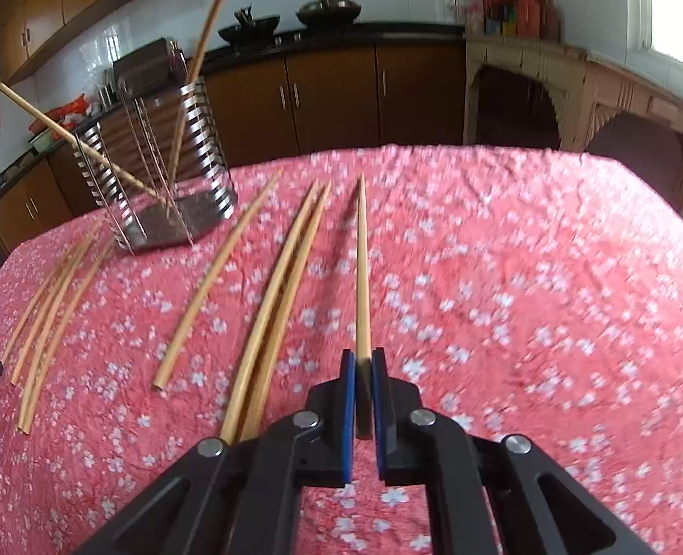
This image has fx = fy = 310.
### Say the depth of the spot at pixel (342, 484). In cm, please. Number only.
6.5

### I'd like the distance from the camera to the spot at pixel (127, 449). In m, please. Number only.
0.125

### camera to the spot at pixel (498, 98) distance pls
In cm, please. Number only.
112.4

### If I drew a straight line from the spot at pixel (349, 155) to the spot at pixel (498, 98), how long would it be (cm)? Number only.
125.2

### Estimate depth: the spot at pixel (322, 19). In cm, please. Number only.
106.2

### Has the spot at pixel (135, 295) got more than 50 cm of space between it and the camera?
No.

